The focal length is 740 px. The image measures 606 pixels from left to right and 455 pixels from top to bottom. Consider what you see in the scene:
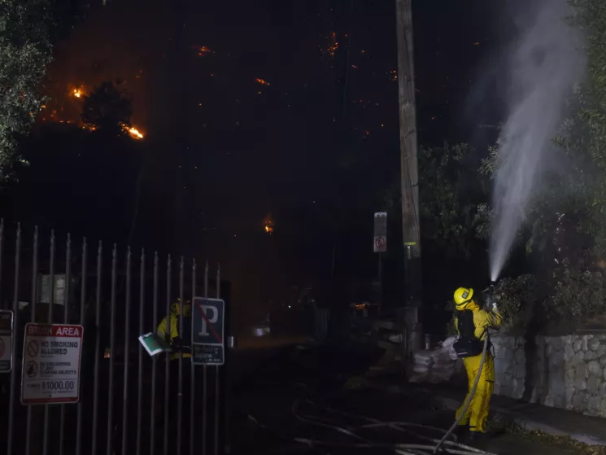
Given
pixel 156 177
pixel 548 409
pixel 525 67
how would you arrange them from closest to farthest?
pixel 548 409
pixel 525 67
pixel 156 177

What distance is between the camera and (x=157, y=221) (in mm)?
26613

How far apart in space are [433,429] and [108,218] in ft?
47.5

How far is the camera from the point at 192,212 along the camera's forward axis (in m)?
34.8

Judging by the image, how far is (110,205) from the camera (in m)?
22.3

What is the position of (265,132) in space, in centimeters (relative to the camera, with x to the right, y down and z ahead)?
(-191, -487, 3789)

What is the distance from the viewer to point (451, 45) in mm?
20447

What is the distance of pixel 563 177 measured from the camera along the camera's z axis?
462 inches

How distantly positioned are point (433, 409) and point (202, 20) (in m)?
29.2

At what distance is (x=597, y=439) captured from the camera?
8430 mm

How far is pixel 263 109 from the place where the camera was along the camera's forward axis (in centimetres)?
3733

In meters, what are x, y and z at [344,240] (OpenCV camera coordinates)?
(1.62, 0.51, 28.83)

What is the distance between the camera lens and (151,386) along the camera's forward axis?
627 centimetres

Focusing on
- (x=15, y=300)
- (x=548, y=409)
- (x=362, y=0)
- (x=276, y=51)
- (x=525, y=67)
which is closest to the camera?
(x=15, y=300)

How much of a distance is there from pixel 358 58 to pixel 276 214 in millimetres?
15568

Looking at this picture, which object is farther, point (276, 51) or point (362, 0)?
point (276, 51)

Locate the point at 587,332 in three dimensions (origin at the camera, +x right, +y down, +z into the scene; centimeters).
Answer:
(408, 150, 1056)

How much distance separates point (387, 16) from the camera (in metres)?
24.3

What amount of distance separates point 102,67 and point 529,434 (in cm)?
2510

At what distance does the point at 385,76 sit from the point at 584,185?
14661mm

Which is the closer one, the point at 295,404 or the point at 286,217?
the point at 295,404

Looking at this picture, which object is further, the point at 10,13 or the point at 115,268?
the point at 10,13

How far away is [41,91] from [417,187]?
23.9 feet
